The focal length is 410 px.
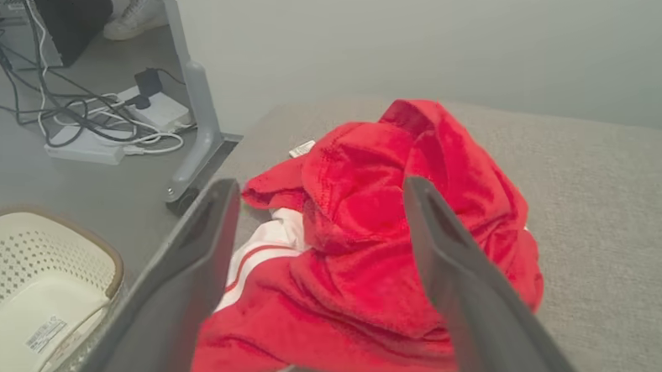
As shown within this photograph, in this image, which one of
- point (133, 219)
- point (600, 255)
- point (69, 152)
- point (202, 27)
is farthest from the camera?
point (69, 152)

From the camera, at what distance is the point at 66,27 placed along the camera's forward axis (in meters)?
1.26

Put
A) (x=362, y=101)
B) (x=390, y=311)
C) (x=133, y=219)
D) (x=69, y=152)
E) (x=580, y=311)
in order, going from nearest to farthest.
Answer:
(x=390, y=311), (x=580, y=311), (x=362, y=101), (x=133, y=219), (x=69, y=152)

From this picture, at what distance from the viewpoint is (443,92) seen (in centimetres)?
68.7

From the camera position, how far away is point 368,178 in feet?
0.88

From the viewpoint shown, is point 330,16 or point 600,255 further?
point 330,16

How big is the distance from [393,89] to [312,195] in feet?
1.65

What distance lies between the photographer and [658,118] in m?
0.63

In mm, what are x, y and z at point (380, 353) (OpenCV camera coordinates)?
(25, 84, 224)

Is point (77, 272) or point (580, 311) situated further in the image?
point (77, 272)

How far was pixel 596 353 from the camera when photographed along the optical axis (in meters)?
0.23

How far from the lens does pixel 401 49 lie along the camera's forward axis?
2.142 feet

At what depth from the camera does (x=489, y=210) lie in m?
0.22

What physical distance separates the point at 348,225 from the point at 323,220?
1.5 cm

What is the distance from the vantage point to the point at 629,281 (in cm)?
26.2

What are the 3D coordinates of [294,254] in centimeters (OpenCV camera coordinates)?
(-2.1, 3.9, 24.9)

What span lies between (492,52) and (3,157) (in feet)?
3.66

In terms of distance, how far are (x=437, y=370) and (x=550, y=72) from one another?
0.56m

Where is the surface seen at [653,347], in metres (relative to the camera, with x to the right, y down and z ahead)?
(0.174, 0.087, 0.233)

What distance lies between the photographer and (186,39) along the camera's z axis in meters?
0.73

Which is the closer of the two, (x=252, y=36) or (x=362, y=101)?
(x=362, y=101)

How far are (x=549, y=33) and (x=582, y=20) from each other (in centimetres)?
4.5

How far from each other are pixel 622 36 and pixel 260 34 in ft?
1.80
